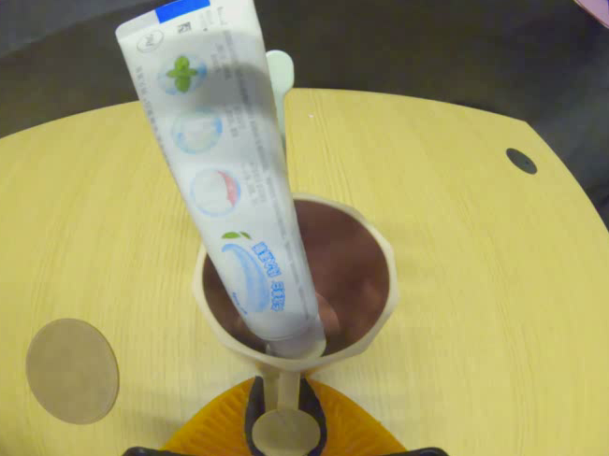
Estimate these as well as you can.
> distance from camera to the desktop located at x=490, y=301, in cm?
About 20.2 cm.
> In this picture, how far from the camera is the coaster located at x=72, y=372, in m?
About 0.135 m.
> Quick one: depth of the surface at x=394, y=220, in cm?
About 23.7 cm.
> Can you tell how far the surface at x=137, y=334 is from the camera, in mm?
About 160 mm.
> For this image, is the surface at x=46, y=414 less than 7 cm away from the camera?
No.
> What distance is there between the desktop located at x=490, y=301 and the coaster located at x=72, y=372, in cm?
About 30.7 cm.
